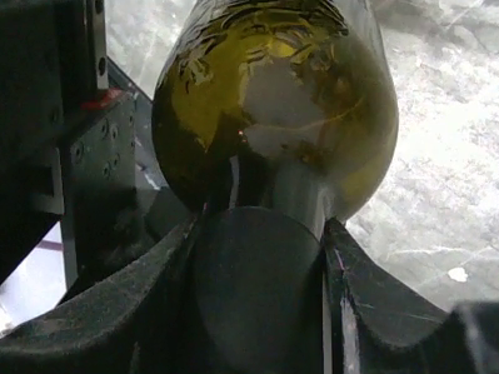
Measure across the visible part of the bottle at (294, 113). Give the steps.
Actual span ~ 7.0 cm
Opposite edges: (153, 110), (396, 116)
Span in pixels = sqrt((396 - 153)**2 + (116 - 110)**2) = 243 px
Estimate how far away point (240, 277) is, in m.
0.101
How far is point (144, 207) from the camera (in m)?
0.198
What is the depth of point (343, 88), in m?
0.143
